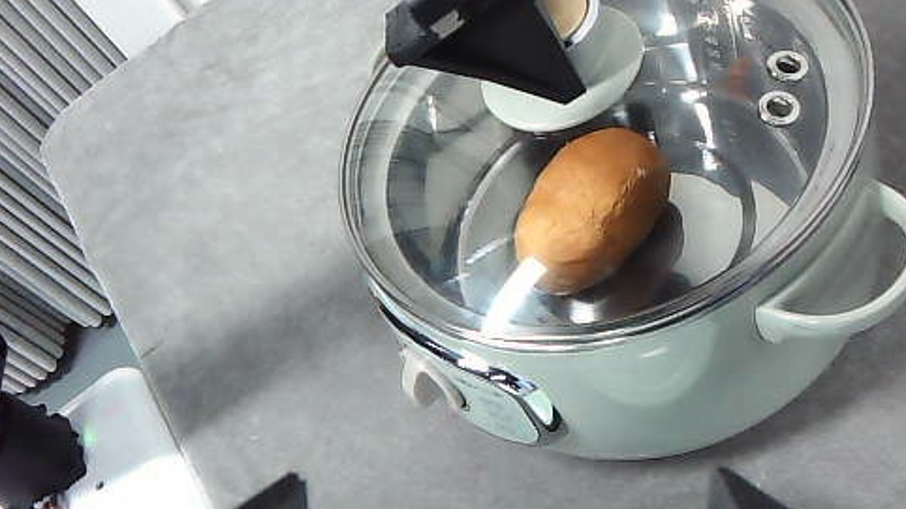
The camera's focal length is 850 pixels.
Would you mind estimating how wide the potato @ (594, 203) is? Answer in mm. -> The potato @ (594, 203) is roughly 82 mm across.
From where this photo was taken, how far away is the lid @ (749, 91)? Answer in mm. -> The lid @ (749, 91) lies at roughly 422 mm from the camera.
